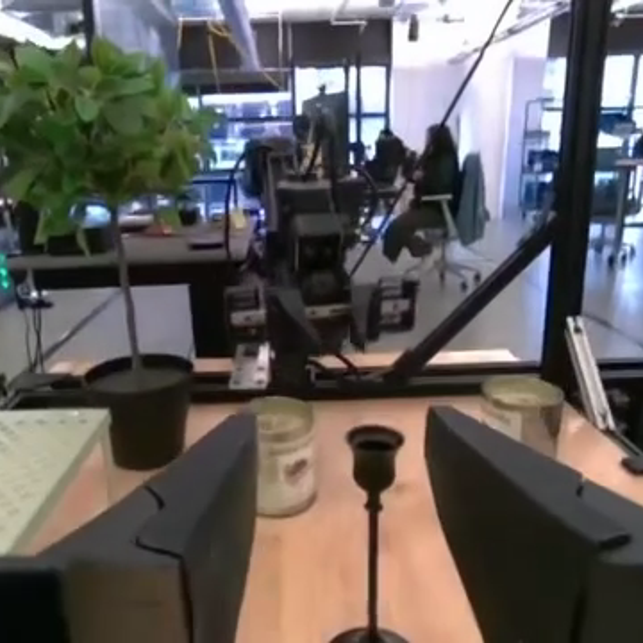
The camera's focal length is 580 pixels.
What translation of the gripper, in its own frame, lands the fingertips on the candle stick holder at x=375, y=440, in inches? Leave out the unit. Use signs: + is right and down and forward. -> 1.6, 4.5, 7.3
